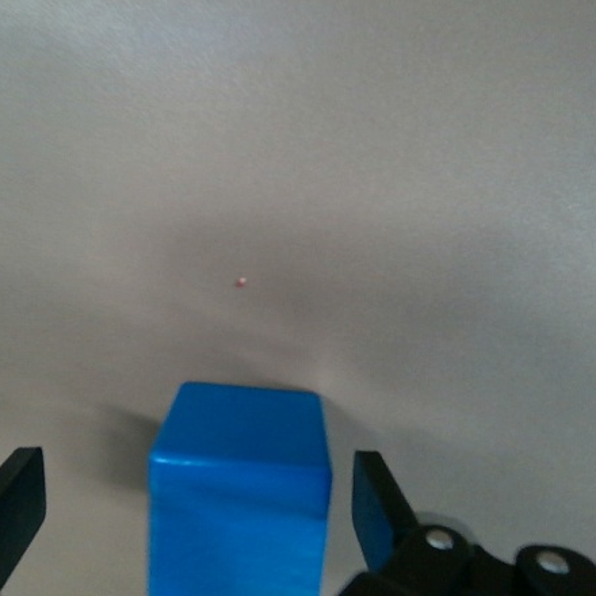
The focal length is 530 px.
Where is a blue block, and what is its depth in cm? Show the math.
Pixel: (240, 467)
Opposite edges: (151, 488), (329, 488)
Span in the image = 329 - 151 = 178 px
Physical span ≈ 4.9 cm
Distance from the camera = focal length * physical span / span in the image = 530 * 4.9 / 178 = 14.6 cm
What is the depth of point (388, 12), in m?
0.156
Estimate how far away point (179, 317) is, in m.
0.184
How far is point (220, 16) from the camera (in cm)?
16.0
